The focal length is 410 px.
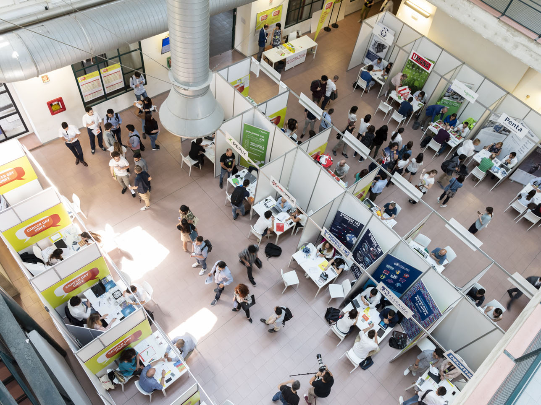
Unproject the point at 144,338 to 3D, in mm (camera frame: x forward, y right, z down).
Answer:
(7431, -2261, 2440)

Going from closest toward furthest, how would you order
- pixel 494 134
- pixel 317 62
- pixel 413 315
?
pixel 413 315
pixel 494 134
pixel 317 62

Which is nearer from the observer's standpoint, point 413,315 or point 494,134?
point 413,315

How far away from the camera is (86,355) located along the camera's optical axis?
6.55 meters

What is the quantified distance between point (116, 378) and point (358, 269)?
5.04 m

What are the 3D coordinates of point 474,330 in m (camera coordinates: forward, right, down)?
(7.49, 3.81, 2.39)

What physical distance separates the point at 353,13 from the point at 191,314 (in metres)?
13.8

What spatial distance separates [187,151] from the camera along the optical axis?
1125 centimetres

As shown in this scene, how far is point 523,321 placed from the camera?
213 inches

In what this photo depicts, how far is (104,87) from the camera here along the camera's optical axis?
36.0ft

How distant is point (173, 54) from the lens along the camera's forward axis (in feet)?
16.5

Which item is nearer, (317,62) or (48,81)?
(48,81)

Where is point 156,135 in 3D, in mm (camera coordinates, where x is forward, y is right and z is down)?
(11087, -3049, -1814)

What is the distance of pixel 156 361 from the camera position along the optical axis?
728cm

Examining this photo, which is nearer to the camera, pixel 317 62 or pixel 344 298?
pixel 344 298

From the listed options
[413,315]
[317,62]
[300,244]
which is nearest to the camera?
[413,315]

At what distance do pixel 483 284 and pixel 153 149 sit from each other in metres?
9.19

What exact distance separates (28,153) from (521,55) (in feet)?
37.9

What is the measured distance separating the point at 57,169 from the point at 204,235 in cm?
419

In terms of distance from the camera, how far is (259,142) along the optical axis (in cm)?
1019

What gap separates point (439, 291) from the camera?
25.5ft

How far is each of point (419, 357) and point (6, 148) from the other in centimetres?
919

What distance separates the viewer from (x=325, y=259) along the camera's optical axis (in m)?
8.99
